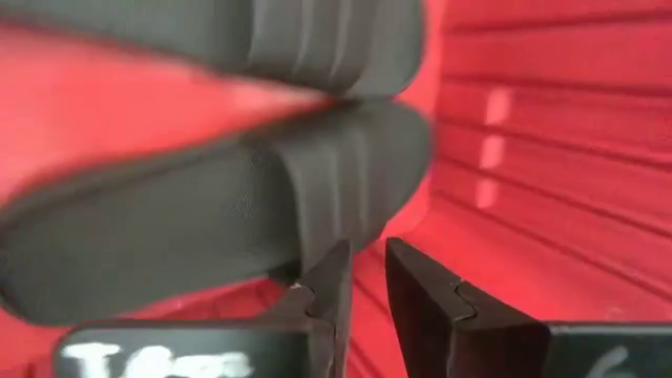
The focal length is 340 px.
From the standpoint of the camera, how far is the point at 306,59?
6.34 inches

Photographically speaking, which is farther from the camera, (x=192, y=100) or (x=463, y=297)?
(x=192, y=100)

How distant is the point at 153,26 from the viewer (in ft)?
0.510

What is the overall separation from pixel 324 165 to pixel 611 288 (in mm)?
177

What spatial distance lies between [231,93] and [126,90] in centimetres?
5.4

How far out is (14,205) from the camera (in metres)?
0.159

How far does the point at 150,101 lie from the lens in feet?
0.603

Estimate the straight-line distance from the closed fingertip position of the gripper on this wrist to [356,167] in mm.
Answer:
108

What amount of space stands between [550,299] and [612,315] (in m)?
0.030

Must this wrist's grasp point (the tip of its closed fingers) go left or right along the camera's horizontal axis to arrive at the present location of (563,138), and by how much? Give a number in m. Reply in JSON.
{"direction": "right", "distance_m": 0.121}

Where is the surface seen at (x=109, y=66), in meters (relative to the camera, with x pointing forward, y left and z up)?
(0.170, 0.115, 0.063)

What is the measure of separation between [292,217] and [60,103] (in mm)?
136

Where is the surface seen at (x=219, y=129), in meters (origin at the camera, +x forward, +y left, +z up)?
(0.205, 0.071, 0.037)

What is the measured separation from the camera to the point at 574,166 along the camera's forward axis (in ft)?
0.639

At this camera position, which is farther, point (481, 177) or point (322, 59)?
point (481, 177)

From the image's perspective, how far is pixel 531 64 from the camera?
0.670 ft

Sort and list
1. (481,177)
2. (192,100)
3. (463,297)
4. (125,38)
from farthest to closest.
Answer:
1. (481,177)
2. (192,100)
3. (125,38)
4. (463,297)

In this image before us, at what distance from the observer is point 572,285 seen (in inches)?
8.15

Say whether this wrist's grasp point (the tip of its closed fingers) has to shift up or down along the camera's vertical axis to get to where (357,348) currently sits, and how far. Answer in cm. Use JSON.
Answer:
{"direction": "down", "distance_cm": 7.1}

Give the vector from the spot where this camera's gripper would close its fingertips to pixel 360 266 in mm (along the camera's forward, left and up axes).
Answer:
(156, -8, -40)

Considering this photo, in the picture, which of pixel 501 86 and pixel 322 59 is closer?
pixel 322 59

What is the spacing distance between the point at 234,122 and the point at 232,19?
0.060m

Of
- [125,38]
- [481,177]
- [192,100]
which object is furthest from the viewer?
[481,177]

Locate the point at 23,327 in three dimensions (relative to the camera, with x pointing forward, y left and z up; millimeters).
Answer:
(181, 168, -73)

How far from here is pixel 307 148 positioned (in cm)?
19.0

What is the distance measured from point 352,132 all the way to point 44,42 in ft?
0.514

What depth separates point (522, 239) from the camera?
0.769 feet
